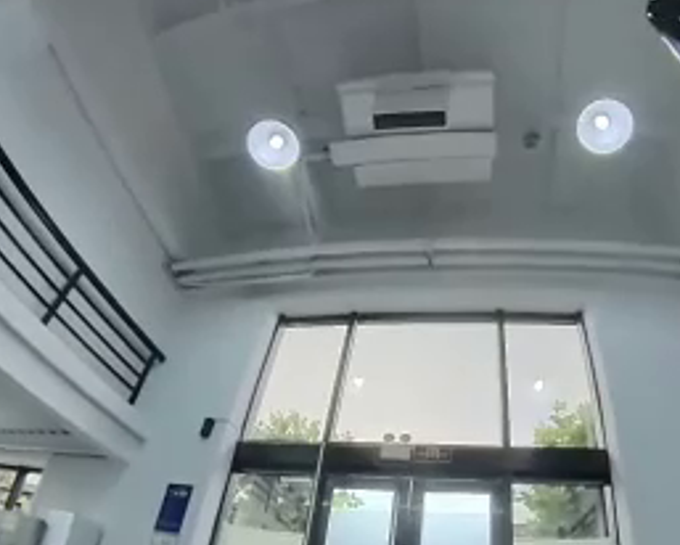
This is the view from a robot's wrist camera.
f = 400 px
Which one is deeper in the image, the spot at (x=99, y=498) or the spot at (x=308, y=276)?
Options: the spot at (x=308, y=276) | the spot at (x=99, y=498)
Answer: the spot at (x=308, y=276)
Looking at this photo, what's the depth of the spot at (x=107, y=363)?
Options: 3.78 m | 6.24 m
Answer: 3.78 m
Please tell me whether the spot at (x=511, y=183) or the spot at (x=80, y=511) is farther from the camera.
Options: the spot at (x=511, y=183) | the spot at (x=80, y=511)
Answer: the spot at (x=511, y=183)
